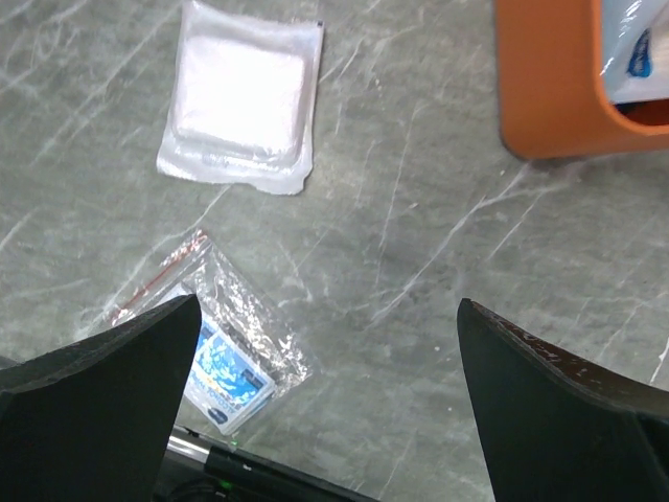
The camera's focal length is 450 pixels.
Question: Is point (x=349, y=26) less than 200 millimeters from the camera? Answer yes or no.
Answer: no

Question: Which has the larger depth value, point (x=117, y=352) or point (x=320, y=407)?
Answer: Point (x=320, y=407), I'd say.

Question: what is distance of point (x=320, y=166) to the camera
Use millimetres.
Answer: The camera is 299 millimeters from point (x=320, y=166).

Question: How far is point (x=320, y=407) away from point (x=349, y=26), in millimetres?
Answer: Close to 255 millimeters.

